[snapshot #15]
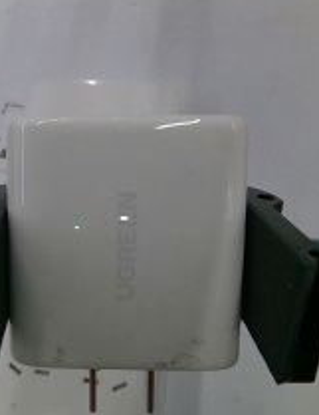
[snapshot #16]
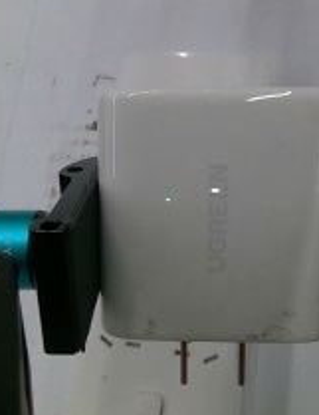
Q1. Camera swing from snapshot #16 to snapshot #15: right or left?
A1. right

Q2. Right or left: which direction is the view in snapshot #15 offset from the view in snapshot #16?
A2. right

